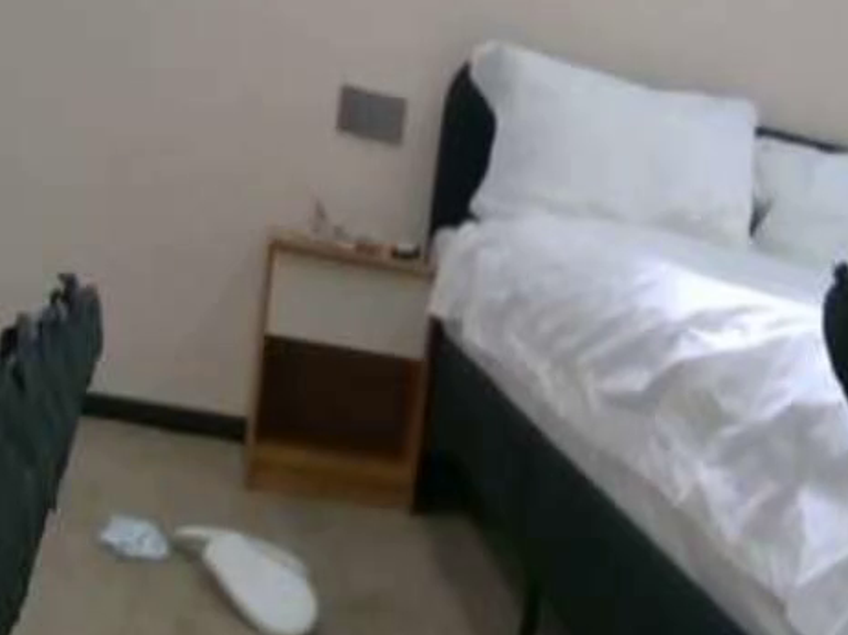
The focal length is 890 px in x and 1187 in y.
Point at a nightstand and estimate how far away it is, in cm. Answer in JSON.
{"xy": [336, 415], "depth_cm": 210.9}
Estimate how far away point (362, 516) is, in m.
2.016
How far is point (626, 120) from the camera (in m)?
2.178
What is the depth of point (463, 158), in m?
2.232
